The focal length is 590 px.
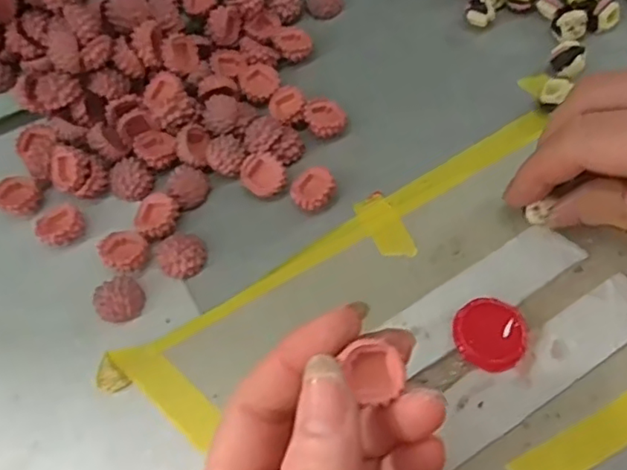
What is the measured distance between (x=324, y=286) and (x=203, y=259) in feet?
0.18

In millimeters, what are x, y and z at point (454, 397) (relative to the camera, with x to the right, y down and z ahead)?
(54, 62, 223)

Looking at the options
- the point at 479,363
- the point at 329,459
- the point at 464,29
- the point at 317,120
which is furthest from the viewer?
the point at 464,29

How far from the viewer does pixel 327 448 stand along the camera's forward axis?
0.16 m

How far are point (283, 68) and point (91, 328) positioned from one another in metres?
0.16

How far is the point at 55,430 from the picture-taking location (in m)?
0.23

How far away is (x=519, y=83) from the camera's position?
0.29m

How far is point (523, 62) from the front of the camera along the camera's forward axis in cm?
29.8

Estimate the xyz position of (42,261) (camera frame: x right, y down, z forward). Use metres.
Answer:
(-0.119, 0.012, 0.264)

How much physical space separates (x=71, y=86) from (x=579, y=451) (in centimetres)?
26.3

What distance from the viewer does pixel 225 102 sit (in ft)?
0.92

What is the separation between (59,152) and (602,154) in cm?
22.7

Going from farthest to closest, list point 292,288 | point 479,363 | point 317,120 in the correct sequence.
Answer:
point 317,120 > point 292,288 > point 479,363

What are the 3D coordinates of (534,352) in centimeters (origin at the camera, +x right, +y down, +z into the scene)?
(8.6, 4.5, 22.6)

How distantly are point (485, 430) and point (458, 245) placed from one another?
3.08 inches

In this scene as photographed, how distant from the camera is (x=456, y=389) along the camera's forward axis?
0.22 meters

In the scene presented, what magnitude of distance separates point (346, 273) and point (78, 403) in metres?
0.12

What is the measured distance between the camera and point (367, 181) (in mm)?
273

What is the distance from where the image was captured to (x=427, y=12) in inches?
12.57

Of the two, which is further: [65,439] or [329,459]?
[65,439]

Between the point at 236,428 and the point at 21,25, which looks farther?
the point at 21,25

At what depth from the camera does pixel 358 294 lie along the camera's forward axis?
0.25m
